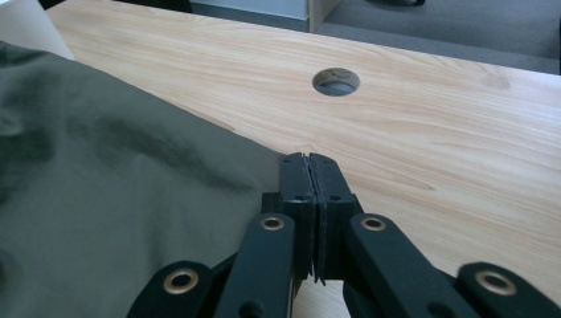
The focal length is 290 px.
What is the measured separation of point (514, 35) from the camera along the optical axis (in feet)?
4.431

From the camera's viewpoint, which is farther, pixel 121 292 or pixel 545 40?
pixel 545 40

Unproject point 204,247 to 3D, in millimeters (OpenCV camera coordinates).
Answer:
(-45, 52, 170)

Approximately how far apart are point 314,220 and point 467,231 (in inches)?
6.42

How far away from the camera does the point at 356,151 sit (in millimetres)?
243

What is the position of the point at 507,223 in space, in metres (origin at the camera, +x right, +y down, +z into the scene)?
(0.154, 0.044, 0.193)

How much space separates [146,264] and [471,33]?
1727 mm

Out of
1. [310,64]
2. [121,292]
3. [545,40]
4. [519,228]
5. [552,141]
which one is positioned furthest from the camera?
[545,40]

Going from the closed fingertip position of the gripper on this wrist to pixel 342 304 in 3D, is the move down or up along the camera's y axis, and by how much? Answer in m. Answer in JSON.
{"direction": "down", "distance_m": 0.081}

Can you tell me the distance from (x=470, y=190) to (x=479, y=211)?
0.057 ft

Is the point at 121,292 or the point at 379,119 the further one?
the point at 379,119

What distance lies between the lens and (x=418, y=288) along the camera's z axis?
0.164ft

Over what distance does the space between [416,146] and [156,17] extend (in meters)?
0.425

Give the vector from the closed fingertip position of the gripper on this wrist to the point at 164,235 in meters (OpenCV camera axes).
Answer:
(-0.081, 0.041, 0.068)

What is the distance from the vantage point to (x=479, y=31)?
4.589 feet

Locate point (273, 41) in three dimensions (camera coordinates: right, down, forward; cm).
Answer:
(-0.9, -15.0, 36.9)

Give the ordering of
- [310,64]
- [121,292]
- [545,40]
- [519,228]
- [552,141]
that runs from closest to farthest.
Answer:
[121,292] → [519,228] → [552,141] → [310,64] → [545,40]

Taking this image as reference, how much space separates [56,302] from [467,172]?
0.947ft

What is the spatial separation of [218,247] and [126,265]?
0.204 feet

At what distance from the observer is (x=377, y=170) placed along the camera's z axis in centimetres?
23.0

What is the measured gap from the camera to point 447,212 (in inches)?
7.95

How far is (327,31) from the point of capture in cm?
154.6

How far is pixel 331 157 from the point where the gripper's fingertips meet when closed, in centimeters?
13.5

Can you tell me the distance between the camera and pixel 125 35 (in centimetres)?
41.9

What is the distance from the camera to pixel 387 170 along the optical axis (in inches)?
9.01

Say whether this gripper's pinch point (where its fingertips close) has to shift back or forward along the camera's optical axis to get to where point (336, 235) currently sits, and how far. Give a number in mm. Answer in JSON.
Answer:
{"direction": "back", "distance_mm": 32}

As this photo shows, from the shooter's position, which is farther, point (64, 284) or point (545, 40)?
point (545, 40)
